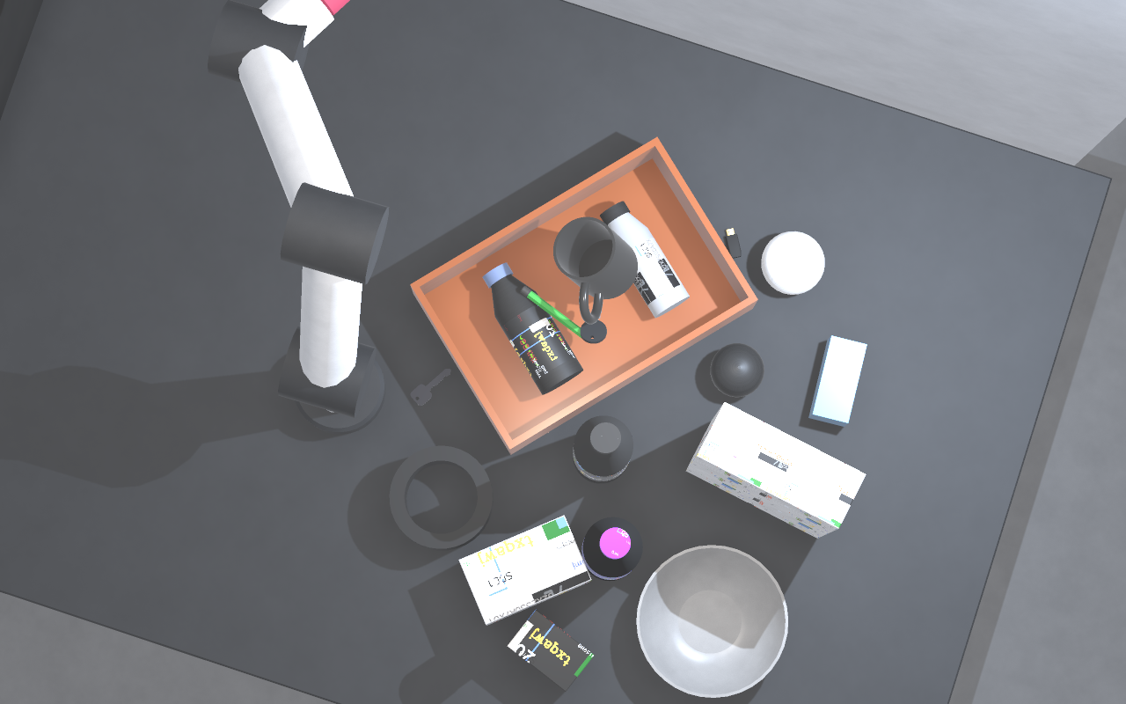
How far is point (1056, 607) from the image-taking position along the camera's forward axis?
3.729 meters

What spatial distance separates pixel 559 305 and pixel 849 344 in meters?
0.309

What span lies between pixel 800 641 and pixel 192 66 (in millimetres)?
890

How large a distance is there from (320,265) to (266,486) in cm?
51.8

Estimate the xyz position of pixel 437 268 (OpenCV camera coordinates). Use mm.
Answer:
(-130, -86, 2870)

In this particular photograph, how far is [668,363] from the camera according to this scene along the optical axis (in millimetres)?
2937

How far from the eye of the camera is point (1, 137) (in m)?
2.959

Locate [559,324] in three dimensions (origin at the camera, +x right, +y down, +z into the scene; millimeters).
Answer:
(-4, -29, 2937)

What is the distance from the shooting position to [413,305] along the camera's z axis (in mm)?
2942

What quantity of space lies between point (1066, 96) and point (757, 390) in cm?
50.0

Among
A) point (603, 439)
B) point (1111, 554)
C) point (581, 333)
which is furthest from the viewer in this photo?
point (1111, 554)

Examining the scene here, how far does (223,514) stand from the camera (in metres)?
2.916

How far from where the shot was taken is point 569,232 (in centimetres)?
285.5

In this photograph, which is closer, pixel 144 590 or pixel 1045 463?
pixel 144 590

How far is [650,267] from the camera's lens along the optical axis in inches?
114.22

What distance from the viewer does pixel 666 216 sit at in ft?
9.682
